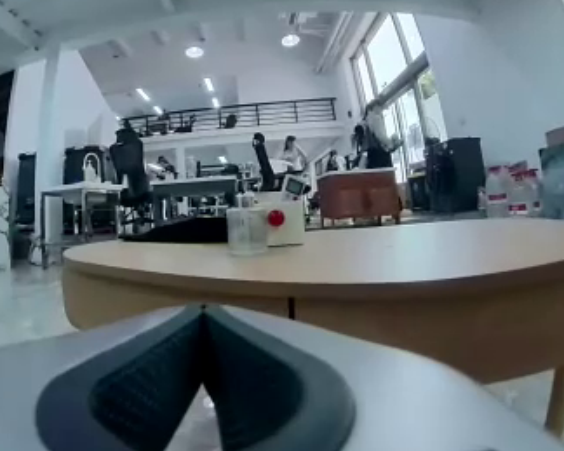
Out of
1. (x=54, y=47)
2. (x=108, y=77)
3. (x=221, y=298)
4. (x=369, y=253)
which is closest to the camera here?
(x=221, y=298)

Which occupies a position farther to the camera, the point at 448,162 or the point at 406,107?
the point at 406,107

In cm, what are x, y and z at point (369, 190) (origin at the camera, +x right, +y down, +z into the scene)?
(72.3, -26.7, 219.8)

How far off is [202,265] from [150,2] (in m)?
3.236

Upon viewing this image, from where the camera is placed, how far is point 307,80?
611.5 centimetres

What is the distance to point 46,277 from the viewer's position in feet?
5.372

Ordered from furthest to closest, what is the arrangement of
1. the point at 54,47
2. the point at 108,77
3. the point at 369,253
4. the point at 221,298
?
the point at 108,77 > the point at 54,47 > the point at 369,253 > the point at 221,298

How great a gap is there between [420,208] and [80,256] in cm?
438.7

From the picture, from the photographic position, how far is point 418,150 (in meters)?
5.172

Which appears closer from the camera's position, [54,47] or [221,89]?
[54,47]

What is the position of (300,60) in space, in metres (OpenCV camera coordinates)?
(0.661, -4.117, 6.002)

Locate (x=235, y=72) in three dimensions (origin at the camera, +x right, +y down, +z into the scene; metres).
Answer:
(-0.994, -3.794, 5.798)

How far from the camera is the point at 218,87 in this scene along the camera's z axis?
5.809m

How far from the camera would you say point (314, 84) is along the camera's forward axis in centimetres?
616.5

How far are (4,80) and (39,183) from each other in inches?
96.73

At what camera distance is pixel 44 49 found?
1869 mm

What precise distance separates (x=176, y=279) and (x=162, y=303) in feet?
0.161

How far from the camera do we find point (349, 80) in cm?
623.2

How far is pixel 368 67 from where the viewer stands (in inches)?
240.31

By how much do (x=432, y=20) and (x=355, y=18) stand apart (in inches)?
98.39

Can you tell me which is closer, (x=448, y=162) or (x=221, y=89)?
(x=448, y=162)

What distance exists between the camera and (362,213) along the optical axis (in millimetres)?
2202

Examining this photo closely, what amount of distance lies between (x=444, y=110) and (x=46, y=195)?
554.5cm
